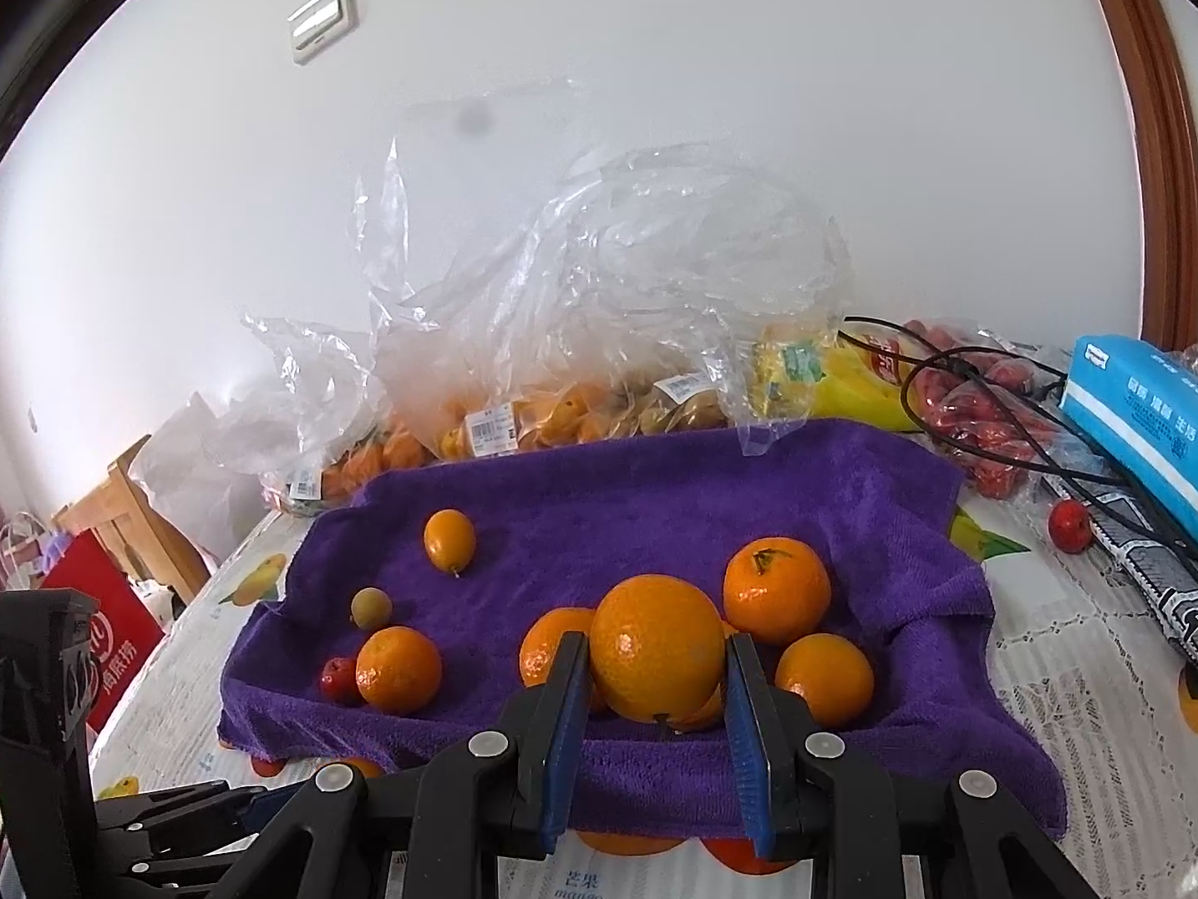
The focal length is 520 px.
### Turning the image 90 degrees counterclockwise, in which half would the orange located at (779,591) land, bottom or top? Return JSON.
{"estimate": "top"}

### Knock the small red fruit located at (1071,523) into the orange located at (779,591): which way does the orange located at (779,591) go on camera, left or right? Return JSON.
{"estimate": "left"}

